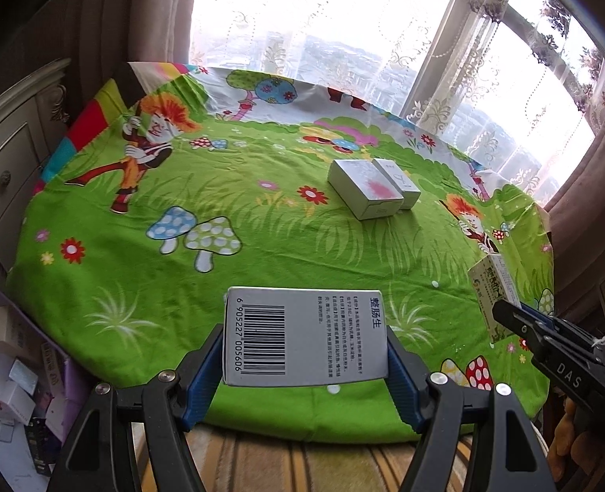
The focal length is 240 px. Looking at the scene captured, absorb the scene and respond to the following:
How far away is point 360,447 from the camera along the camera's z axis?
0.136 m

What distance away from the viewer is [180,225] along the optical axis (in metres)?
0.231

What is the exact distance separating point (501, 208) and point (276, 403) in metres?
0.589

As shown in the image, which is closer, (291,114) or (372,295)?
(372,295)

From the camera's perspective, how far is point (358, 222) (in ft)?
0.968

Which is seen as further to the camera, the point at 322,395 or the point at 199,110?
the point at 199,110

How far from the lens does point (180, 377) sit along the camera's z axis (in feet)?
0.222

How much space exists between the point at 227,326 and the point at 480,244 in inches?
17.55

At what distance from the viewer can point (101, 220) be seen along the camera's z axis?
20.3 cm

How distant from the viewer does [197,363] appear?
7.6 cm

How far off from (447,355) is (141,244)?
0.332 m

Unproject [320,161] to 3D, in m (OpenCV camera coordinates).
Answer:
(0.028, -0.134, 0.372)

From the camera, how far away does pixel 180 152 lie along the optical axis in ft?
1.027

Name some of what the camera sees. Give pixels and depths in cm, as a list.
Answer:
- slimmer white box [397, 183]: 31.8 cm
- white barcode box [306, 336]: 8.9 cm
- striped rug [286, 468]: 10.4 cm
- green cartoon tablecloth [267, 243]: 24.1 cm

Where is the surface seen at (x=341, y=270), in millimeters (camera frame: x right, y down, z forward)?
(39, 25, 242)

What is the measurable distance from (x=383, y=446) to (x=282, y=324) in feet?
0.513

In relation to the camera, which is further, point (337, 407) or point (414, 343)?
point (414, 343)

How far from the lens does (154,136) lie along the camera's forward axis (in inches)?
12.46
